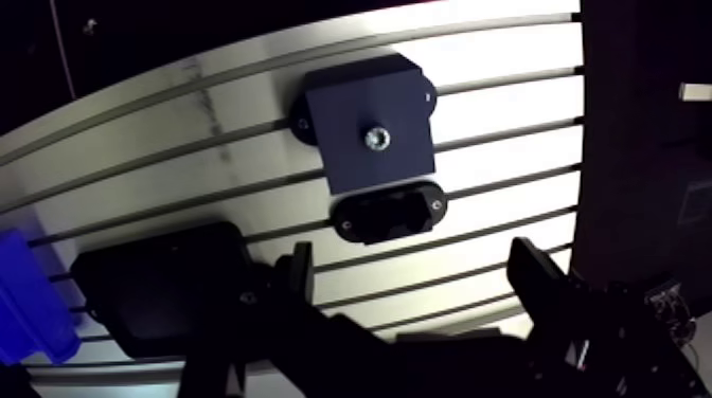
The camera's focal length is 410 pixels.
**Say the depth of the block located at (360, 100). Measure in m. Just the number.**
0.246

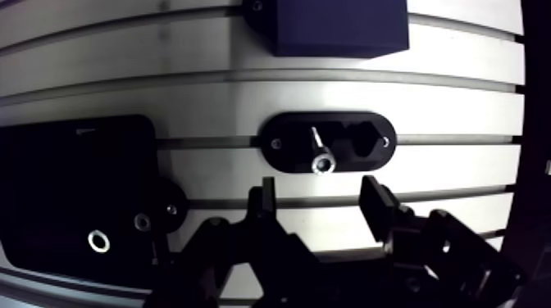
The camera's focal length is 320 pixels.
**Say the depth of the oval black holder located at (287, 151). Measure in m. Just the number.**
0.226

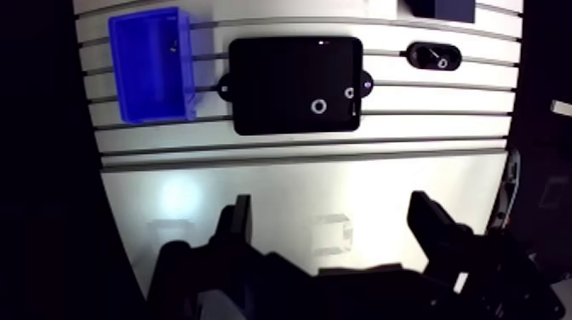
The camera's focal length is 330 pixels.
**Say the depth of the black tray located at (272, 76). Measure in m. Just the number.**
0.481

